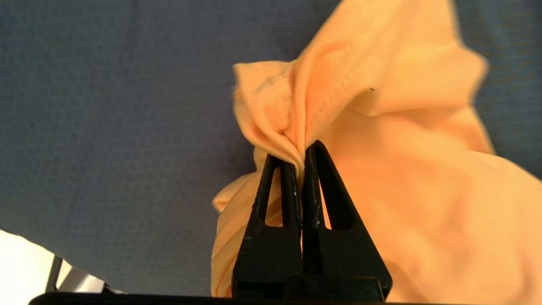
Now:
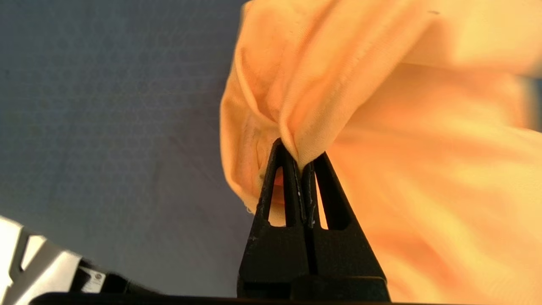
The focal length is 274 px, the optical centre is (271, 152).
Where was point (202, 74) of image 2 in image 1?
[184, 118]
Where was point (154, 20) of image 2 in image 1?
[144, 76]
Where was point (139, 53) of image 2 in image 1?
[133, 103]
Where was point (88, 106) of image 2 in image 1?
[94, 149]
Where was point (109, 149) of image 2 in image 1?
[112, 184]
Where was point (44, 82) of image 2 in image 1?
[60, 131]
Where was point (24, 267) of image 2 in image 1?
[58, 282]
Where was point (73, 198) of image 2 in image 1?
[84, 225]
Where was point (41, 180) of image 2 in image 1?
[59, 211]
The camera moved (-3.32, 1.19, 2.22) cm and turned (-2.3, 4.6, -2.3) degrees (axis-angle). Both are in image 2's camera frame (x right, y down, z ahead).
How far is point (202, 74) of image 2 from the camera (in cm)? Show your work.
Same point in image 1: (184, 118)
Lens distortion: small
Without the rotation = (184, 118) rotated by (2.3, -4.6, 2.3) degrees = (160, 102)
Parallax in x = 160 − 202 = -42 px
Pixels from centre = 160 − 271 = -111 px
Depth = (focal length × move right − pixels from centre × move ahead) ÷ parallax = (274 × (-3.32) − (-111) × 2.22) ÷ (-42) = (-909.68 − (-246.42)) ÷ (-42) = -663.26 ÷ (-42) = 15.8 cm
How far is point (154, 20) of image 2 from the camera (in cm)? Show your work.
Same point in image 1: (144, 76)
Lens distortion: small
Without the rotation = (144, 76) rotated by (2.3, -4.6, 2.3) degrees = (118, 55)
Parallax in x = 118 − 154 = -36 px
Pixels from centre = 118 − 271 = -153 px
Depth = (focal length × move right − pixels from centre × move ahead) ÷ parallax = (274 × (-3.32) − (-153) × 2.22) ÷ (-36) = (-909.68 − (-339.66)) ÷ (-36) = -570.02 ÷ (-36) = 15.8 cm
